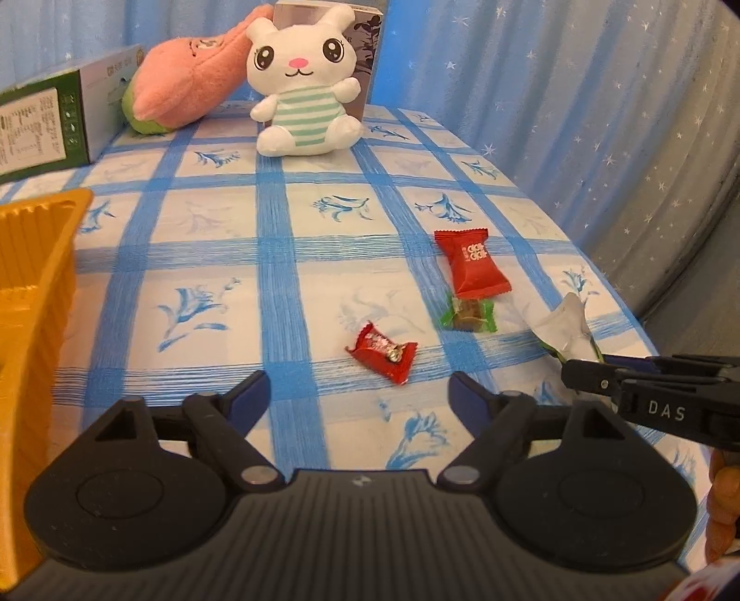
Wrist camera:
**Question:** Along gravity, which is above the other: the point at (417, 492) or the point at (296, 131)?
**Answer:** point at (417, 492)

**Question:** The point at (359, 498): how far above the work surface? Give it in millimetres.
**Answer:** 115

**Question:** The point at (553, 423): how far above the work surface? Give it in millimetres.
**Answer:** 106

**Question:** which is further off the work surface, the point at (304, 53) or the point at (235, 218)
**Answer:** point at (304, 53)

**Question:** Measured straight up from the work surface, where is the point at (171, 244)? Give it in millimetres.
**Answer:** 0

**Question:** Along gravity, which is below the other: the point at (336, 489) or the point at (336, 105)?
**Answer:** point at (336, 105)

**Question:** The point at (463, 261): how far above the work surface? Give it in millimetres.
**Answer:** 18

